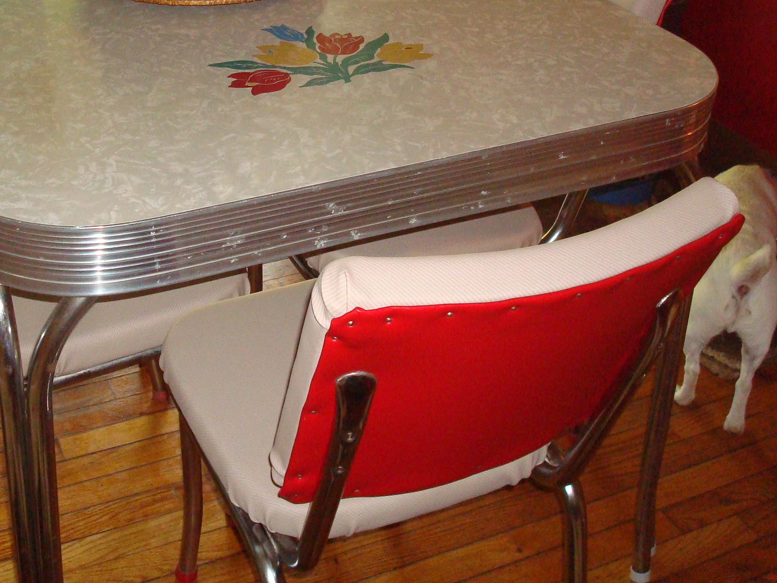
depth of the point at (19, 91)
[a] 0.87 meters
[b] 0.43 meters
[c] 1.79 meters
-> c
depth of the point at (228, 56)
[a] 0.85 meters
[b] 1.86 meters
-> b
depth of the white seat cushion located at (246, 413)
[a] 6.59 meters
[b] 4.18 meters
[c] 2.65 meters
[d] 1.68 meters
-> d
